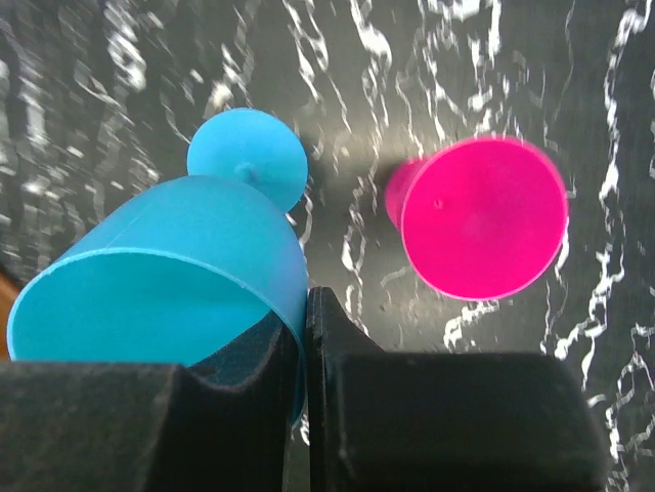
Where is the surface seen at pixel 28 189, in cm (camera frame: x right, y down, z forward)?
(-28.8, -5.8, 38.2)

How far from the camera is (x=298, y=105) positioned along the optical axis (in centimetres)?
35.4

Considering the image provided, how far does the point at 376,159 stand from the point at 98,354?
0.28 meters

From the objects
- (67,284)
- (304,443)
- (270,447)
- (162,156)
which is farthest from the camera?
(304,443)

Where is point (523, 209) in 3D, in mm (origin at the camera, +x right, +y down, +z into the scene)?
(109, -22, 224)

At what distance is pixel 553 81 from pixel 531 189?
0.19 meters

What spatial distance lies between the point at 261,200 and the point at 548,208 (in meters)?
0.15

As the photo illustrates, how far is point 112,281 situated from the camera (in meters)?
0.15

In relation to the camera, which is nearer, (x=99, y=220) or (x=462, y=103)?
(x=462, y=103)

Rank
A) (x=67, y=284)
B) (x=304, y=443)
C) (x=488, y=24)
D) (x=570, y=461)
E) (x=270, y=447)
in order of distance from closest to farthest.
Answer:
(x=570, y=461) < (x=270, y=447) < (x=67, y=284) < (x=488, y=24) < (x=304, y=443)

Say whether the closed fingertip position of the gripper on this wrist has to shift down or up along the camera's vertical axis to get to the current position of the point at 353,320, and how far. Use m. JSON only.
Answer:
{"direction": "down", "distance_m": 0.051}

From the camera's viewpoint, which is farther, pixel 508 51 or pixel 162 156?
pixel 162 156

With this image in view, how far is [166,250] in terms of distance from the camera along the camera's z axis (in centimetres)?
9.6

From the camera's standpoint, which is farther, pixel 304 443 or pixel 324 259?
pixel 304 443

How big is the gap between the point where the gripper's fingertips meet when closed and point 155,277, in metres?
0.06

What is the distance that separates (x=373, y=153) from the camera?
359mm

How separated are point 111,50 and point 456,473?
0.43m

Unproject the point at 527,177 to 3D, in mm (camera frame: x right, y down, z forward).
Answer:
(105, -38, 210)

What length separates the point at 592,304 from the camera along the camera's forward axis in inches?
14.79

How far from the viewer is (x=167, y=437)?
0.03 metres

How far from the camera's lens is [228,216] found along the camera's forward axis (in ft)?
0.38

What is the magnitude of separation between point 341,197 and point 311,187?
29mm

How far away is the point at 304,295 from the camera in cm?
12.9

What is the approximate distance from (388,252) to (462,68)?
0.17 metres

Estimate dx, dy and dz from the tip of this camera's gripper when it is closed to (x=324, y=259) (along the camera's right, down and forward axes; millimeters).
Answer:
(5, -7, 231)

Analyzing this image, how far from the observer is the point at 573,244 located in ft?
1.20

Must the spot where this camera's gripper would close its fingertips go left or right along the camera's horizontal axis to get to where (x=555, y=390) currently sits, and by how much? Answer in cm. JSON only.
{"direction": "right", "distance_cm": 2.7}
